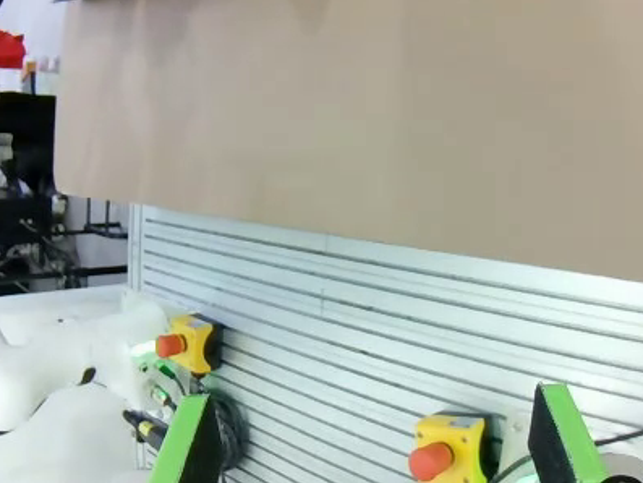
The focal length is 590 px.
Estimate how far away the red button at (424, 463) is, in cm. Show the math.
Physical size ≈ 4.9 cm
Edges: (410, 471), (451, 450)
Size in the image = sqrt((451 - 410)^2 + (471 - 450)^2) = 46 px
Distance = focal length * physical size / size in the image = 590 * 4.9 / 46 = 62.8 cm
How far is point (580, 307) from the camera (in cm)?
58.1
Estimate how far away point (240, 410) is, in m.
0.932
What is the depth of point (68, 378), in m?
0.875
